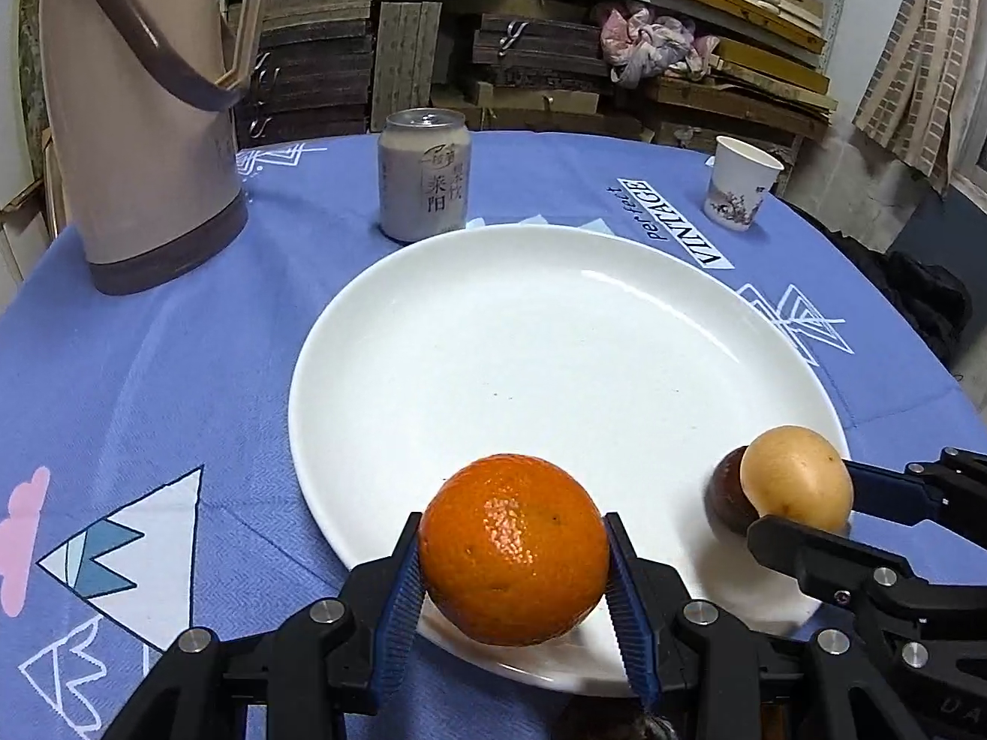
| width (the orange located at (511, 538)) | 4.2 centimeters |
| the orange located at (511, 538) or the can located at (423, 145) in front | the orange |
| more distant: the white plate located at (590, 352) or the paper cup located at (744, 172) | the paper cup |
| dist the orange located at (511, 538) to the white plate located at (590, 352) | 16.7 centimeters |
